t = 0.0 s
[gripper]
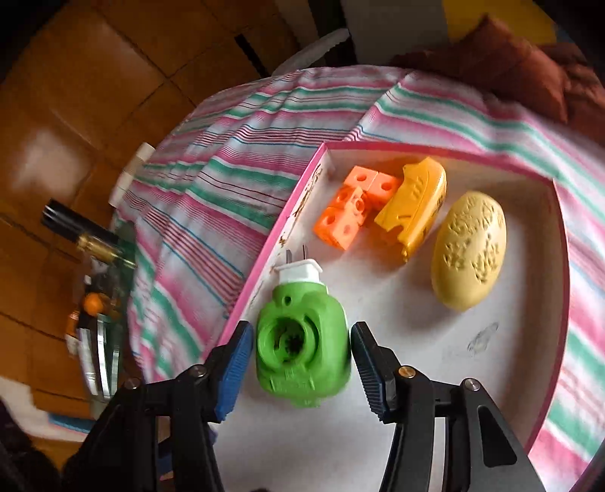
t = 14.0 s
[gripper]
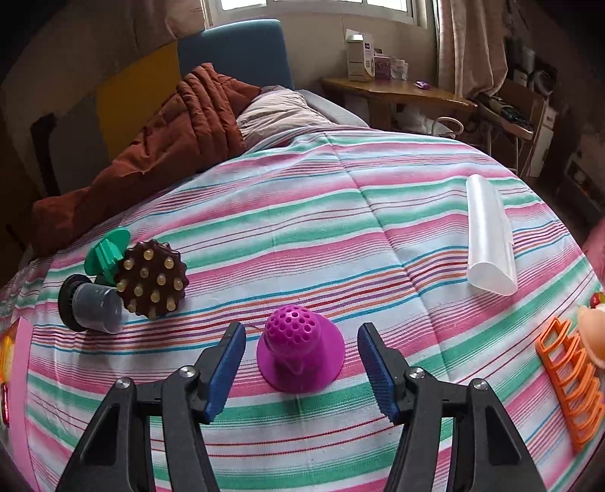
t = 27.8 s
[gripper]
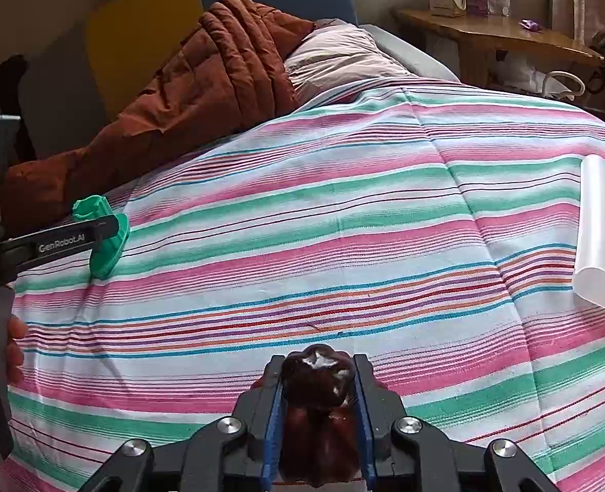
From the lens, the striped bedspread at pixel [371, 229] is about 217 mm away.
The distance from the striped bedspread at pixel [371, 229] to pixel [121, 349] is 202 mm.
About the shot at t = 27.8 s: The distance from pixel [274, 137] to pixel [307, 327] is 220 mm.
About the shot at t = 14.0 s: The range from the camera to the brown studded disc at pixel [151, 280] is 147 mm.
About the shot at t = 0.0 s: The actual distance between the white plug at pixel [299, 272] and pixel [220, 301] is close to 97 mm.
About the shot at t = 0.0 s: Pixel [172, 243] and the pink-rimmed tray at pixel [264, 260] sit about 176 mm from each other.
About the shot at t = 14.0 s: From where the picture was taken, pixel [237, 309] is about 166 mm away.
